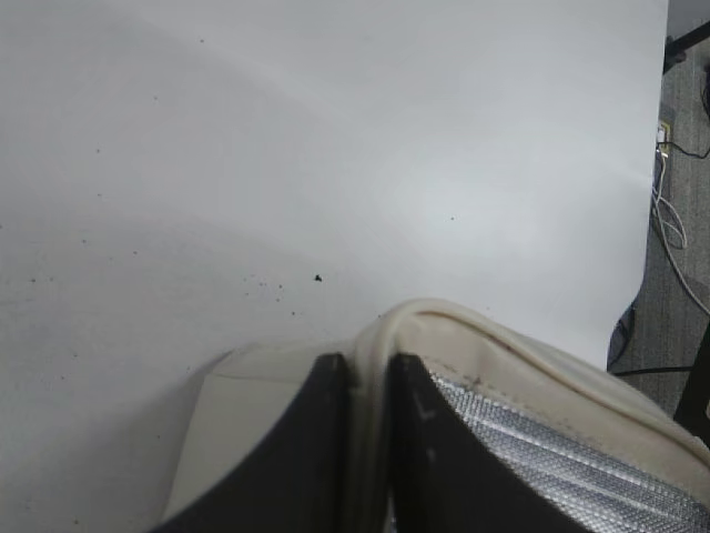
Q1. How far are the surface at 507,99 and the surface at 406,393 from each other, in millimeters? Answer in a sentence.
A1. A straight line from the surface at 507,99 to the surface at 406,393 would be 300 millimetres long.

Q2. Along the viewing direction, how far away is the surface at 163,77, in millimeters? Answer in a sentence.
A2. Relative to the camera, the surface at 163,77 sits at a depth of 254 millimetres.

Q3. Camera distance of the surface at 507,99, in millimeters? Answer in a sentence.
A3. Relative to the camera, the surface at 507,99 sits at a depth of 356 millimetres.

